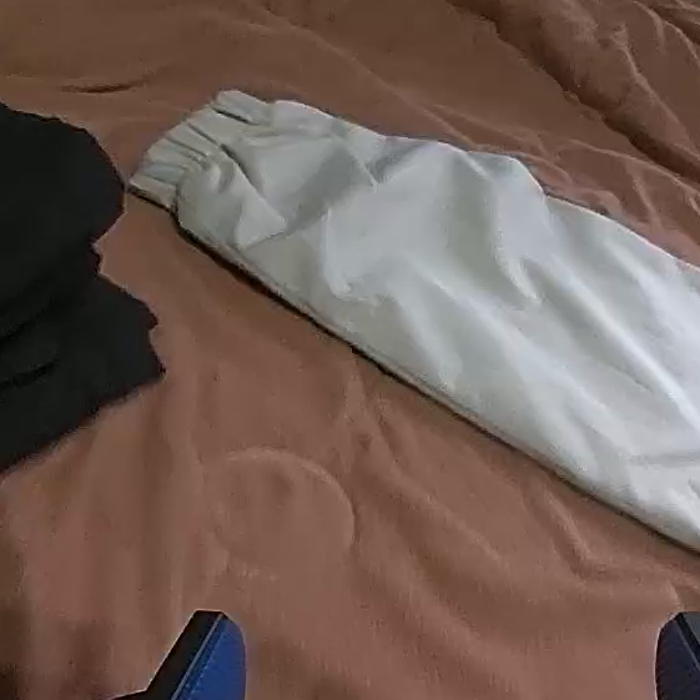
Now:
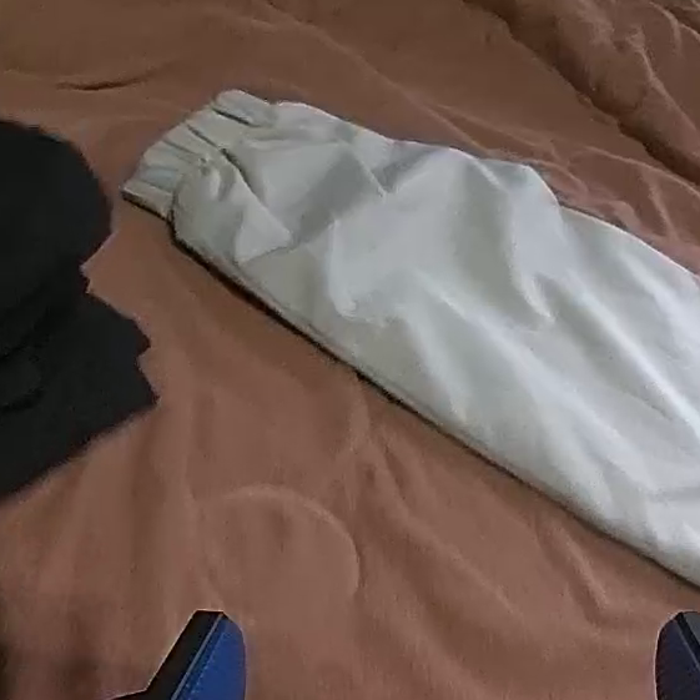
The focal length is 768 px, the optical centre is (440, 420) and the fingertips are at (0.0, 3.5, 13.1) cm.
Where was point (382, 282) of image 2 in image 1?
[374, 266]
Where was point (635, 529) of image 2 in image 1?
[617, 490]
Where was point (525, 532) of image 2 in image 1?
[512, 492]
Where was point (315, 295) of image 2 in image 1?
[311, 277]
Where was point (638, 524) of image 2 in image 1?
[619, 485]
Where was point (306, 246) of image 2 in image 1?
[301, 233]
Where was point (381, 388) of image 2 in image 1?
[374, 361]
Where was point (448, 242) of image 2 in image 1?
[438, 231]
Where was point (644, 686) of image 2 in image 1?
[629, 638]
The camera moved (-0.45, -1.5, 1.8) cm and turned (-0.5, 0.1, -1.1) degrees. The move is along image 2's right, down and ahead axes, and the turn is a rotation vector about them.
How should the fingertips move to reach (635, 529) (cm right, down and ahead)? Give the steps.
Same point in image 1: (617, 490)
Lens distortion: small
With the camera's turn undone = (617, 490) rotated by (0.5, -0.1, 1.1) degrees = (614, 487)
Shift in y = 487 − 529 = -42 px
Pixels from centre = 487 − 420 = 67 px
Depth = (focal length × move down − pixels from centre × move ahead) ÷ shift = (768 × (-1.5) − 67 × 1.8) ÷ (-42) = (-1152 − 120.6) ÷ (-42) = -1272.6 ÷ (-42) = 30.3 cm
Right of the camera ≈ 7.9 cm
Down from the camera ≈ 4.4 cm
From the fingertips = (right, down, depth) − fingertips = (7.9, 4.4, 30.3) − (0.0, 3.5, 13.1) = (7.9, 0.9, 17.2) cm
Is that point where the fingertips would close? no
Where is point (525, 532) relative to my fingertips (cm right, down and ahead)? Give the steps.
Same point in image 1: (512, 492)
Lens distortion: small
With the camera's turn undone = (512, 492) rotated by (0.5, -0.1, 1.1) degrees = (509, 487)
Shift in y = 487 − 532 = -45 px
Pixels from centre = 487 − 420 = 67 px
Depth = (focal length × move down − pixels from centre × move ahead) ÷ shift = (768 × (-1.5) − 67 × 1.8) ÷ (-45) = (-1152 − 120.6) ÷ (-45) = -1272.6 ÷ (-45) = 28.3 cm
Right of the camera = (x − centre x) × depth ÷ focal length = (525 − 440) × 28.3 ÷ 768 = 3.1 cm
Down from the camera = (y − centre y) × depth ÷ focal length = (532 − 420) × 28.3 ÷ 768 = 4.1 cm
From the fingertips = (right, down, depth) − fingertips = (3.1, 4.1, 28.3) − (0.0, 3.5, 13.1) = (3.1, 0.6, 15.2) cm
Is that point where the fingertips would close? no
